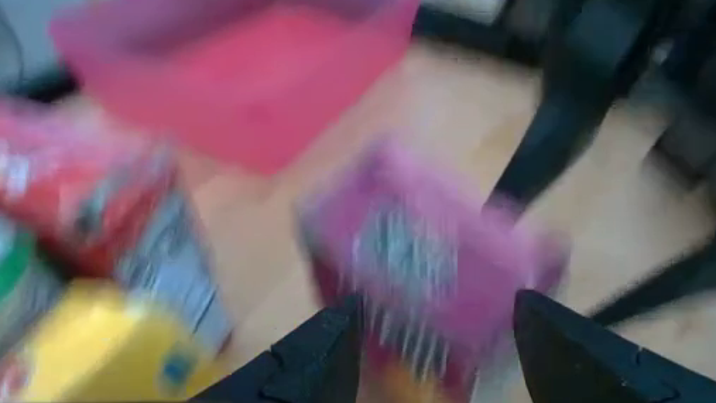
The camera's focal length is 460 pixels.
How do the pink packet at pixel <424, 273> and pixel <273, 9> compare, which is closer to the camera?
the pink packet at pixel <424, 273>
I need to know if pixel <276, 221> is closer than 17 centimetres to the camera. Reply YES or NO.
NO
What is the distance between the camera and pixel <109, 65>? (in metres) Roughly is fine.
0.31 metres
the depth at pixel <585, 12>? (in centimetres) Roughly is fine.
14 centimetres
